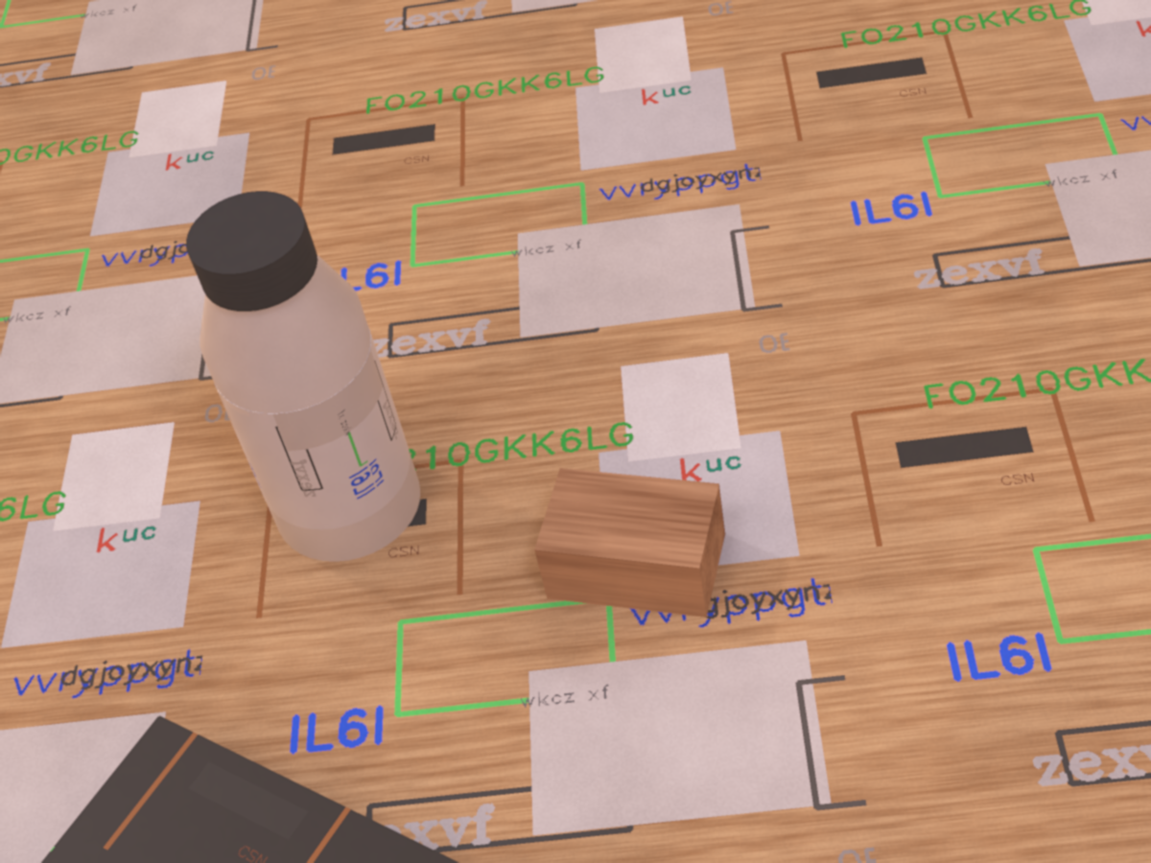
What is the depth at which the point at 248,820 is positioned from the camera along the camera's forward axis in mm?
419

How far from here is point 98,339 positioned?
1.872 feet

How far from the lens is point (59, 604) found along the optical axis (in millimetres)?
499

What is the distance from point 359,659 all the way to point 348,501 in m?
0.043

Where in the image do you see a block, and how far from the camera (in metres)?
(631, 542), 0.457 metres

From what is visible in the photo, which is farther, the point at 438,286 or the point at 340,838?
the point at 438,286

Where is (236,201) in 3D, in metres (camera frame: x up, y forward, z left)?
(0.058, 0.437, 0.085)

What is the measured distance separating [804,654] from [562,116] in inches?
9.51

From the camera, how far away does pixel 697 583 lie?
0.454m

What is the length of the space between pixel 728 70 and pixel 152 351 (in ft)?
0.733

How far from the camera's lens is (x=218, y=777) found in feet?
1.406

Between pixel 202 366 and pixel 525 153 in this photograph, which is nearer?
pixel 202 366

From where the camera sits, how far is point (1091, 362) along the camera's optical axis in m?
0.505

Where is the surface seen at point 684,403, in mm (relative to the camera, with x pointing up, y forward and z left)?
(8, 516, -32)

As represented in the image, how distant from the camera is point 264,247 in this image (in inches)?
16.70

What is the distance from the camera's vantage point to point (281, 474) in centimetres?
46.8

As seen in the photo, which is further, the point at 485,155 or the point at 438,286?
the point at 485,155

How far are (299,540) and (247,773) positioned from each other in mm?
84
